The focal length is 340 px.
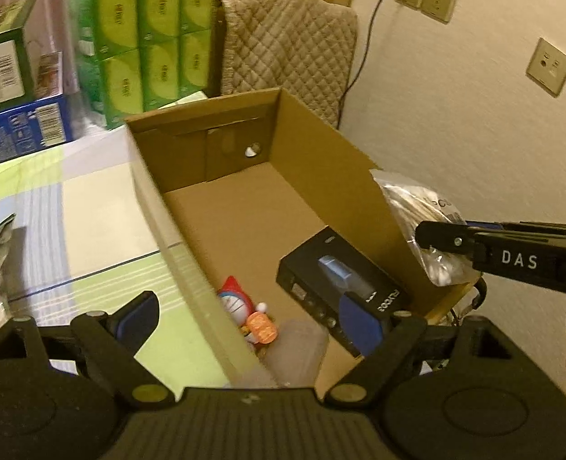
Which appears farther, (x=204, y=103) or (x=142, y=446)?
(x=204, y=103)

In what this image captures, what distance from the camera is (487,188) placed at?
678mm

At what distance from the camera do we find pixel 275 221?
442 millimetres

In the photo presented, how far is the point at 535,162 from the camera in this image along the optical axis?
0.553 metres

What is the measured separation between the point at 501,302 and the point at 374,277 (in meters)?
0.602

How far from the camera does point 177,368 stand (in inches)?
11.66

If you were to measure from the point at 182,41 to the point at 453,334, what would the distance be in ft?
1.992

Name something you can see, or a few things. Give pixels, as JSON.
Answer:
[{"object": "clear cup", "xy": [295, 354]}]

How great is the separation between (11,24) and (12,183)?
0.805 ft

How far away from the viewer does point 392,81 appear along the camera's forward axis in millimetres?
795

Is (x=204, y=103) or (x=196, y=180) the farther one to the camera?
(x=196, y=180)

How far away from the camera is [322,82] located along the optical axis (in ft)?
2.798

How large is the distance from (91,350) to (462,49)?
814 millimetres

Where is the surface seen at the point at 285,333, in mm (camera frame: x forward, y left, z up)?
(342, -4, -108)

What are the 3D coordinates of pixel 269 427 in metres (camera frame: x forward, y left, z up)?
(0.053, 0.002, -0.035)

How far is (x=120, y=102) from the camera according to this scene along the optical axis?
1.609 ft

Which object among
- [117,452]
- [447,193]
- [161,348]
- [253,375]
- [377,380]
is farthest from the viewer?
[447,193]

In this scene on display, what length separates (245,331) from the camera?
11.81 inches
